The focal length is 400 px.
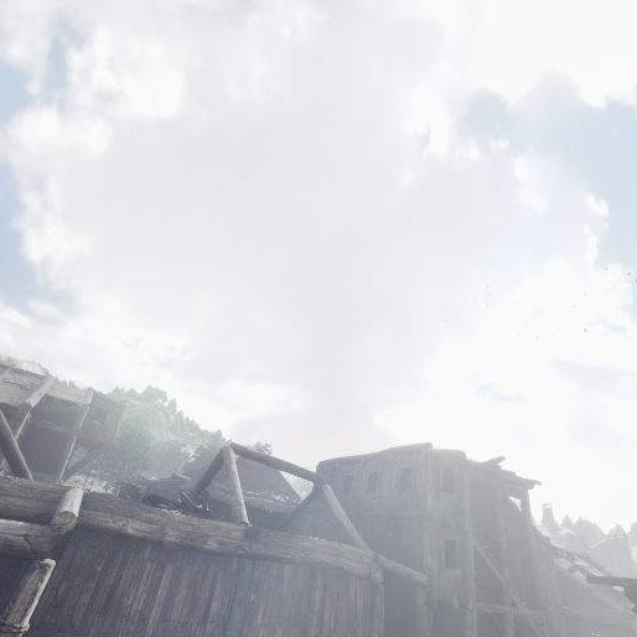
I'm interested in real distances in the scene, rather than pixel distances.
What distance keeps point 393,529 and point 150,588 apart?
10.2 metres

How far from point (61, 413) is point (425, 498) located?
21338 millimetres

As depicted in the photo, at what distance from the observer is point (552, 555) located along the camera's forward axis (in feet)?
68.4

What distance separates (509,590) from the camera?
50.8ft

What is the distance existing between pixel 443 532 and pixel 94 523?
494 inches

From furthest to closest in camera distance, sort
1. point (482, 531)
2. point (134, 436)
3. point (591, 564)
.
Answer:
1. point (134, 436)
2. point (591, 564)
3. point (482, 531)

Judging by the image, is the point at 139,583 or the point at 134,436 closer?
the point at 139,583

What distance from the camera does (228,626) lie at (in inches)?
386

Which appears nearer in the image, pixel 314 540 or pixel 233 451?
pixel 314 540

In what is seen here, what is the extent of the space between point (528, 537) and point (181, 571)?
52.6ft

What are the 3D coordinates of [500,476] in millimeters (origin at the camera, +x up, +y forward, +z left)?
(-7629, 17765, -8595)

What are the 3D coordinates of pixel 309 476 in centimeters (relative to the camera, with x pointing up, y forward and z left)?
(-735, 1740, 38)

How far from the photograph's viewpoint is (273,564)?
1113cm

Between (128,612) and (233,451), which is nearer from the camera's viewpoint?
(128,612)

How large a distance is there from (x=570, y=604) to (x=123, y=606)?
84.3ft

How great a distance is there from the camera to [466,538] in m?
15.4

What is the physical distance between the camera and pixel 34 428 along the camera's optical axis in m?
23.5

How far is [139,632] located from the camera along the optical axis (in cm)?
898

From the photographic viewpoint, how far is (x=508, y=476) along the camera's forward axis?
59.2 ft

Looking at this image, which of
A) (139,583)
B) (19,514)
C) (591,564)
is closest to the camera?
(19,514)

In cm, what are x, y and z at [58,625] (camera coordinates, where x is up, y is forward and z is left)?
(-687, 840, 572)

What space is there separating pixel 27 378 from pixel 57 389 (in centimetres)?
186

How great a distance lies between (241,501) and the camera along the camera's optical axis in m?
12.7
